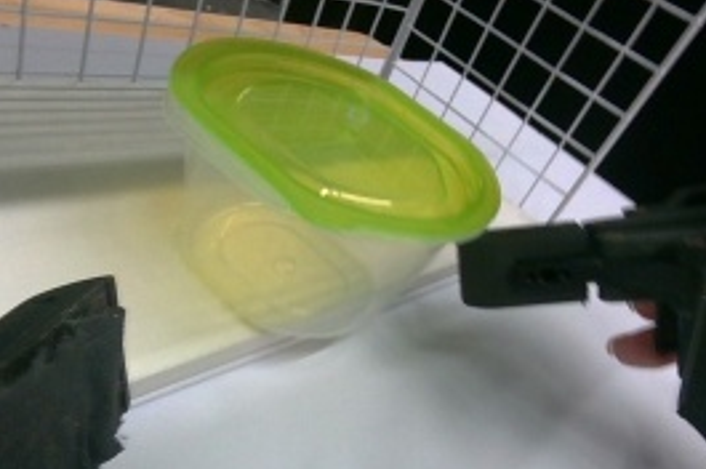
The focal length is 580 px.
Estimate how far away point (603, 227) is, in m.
0.19
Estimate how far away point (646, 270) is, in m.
0.16
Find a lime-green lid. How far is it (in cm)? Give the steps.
Position in the image: (281, 99)
Edges: (192, 48), (469, 233)
Apparent size = sqrt((469 - 192)**2 + (233 - 48)**2) = 333 px
Actual size ~ 10.2 cm
Depth = focal length * actual size / apparent size = 580 * 10.2 / 333 = 17.8 cm
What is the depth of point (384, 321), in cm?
24.2
